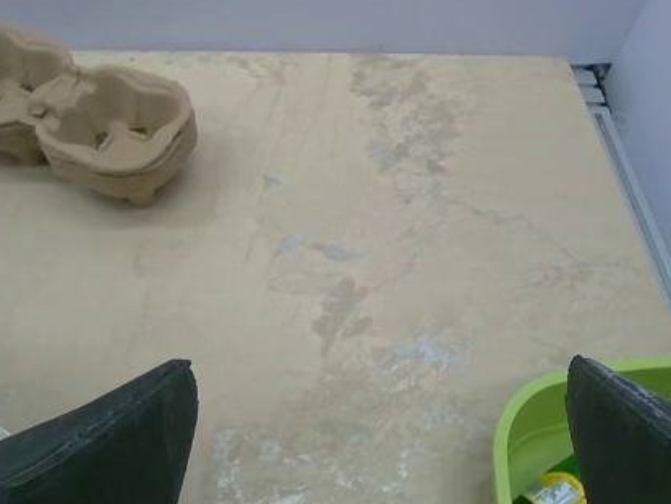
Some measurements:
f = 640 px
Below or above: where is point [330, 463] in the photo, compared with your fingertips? below
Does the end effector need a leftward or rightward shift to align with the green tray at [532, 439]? right
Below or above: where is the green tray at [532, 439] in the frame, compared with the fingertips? below
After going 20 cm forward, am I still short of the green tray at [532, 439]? no
